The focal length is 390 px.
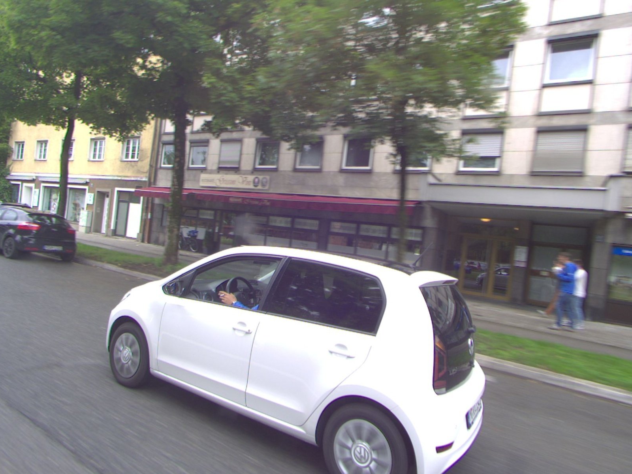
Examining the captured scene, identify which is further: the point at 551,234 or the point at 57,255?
the point at 551,234

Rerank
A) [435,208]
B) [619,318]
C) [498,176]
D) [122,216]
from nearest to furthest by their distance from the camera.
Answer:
1. [619,318]
2. [498,176]
3. [435,208]
4. [122,216]

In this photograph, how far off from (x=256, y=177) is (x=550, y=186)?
1200 centimetres

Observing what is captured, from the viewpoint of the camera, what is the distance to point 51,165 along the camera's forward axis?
92.9 feet

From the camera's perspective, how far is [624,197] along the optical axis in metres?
11.0

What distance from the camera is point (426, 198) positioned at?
1252 cm

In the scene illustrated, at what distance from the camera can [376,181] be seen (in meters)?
15.1

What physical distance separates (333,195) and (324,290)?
43.5 feet

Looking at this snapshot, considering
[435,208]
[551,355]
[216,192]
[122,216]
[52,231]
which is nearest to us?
[551,355]

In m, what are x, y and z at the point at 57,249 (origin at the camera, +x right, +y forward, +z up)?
(-7.76, 11.98, -0.36)

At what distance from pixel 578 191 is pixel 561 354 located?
580 cm

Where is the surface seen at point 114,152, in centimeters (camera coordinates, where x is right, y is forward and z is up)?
(-1229, 2438, 494)

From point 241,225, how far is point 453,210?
9.77 metres

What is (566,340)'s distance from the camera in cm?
804

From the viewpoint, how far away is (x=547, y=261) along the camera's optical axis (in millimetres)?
13980

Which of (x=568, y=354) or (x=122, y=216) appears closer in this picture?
(x=568, y=354)

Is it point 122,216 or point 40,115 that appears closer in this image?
point 40,115

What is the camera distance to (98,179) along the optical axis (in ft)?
82.2

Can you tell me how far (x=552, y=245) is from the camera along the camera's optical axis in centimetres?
1389

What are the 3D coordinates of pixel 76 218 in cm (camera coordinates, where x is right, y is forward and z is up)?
(-1600, 2670, 121)

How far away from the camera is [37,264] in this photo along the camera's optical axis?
36.2 ft

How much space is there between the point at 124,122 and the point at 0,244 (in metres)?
5.67

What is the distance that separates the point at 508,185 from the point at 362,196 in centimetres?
517
